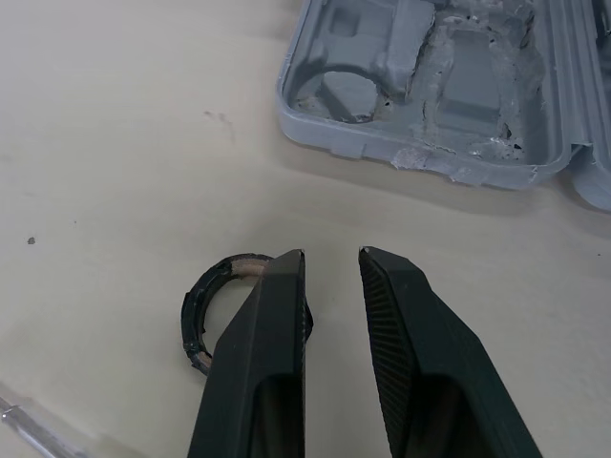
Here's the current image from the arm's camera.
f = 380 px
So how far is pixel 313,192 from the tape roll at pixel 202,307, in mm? around 61 millimetres
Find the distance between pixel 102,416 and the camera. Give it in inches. around 4.5 inches
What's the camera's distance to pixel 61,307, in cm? around 12.9 centimetres
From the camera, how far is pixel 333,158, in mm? around 158 millimetres
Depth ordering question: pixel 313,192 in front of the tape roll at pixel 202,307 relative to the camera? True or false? false
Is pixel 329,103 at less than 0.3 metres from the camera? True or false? true
